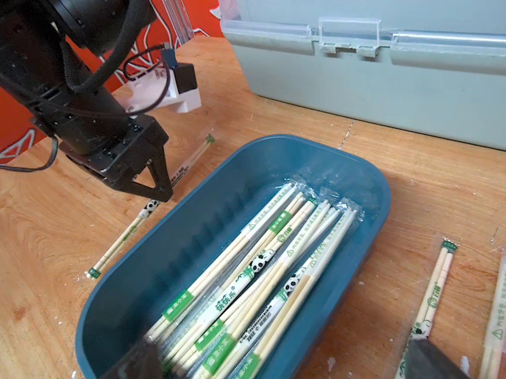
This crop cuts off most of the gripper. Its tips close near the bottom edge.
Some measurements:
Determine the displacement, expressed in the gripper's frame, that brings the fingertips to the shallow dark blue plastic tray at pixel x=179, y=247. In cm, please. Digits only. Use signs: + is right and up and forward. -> (-10.3, -8.7, 16.8)
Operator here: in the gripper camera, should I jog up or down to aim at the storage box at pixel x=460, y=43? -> up
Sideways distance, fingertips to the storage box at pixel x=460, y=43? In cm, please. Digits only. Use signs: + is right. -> 15.7
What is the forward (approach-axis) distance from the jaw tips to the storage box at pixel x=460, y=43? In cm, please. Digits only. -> 22.7
